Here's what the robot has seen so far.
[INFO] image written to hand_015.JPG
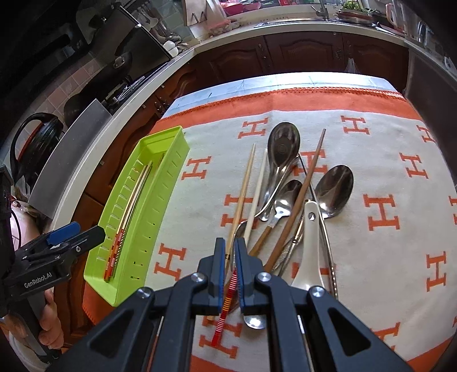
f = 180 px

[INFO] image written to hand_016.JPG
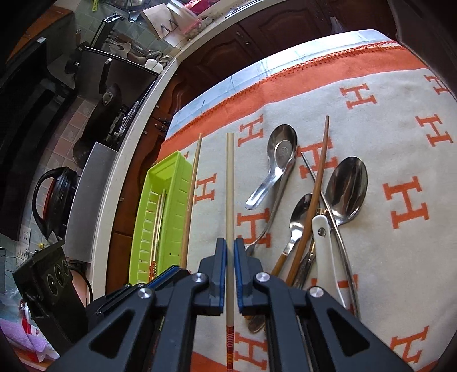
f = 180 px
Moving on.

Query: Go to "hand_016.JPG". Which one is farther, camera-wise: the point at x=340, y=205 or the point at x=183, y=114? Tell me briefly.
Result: It would be the point at x=183, y=114.
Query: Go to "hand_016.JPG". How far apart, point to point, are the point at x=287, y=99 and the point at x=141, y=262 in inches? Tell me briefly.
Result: It's about 15 inches.
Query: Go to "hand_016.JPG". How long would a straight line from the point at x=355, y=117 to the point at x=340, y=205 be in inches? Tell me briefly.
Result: It's about 5 inches.
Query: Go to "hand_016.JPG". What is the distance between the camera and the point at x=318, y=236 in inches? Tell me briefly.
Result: 5 inches from the camera.
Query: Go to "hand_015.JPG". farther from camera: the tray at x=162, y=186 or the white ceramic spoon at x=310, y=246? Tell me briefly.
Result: The farther one is the tray.
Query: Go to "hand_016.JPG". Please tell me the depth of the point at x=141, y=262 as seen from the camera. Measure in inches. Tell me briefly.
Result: Close to 12 inches.
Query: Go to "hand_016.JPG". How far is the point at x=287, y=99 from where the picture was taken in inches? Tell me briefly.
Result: Looks like 9 inches.
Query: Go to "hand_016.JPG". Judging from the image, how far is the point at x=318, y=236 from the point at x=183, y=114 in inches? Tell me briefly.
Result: Around 20 inches, point to point.
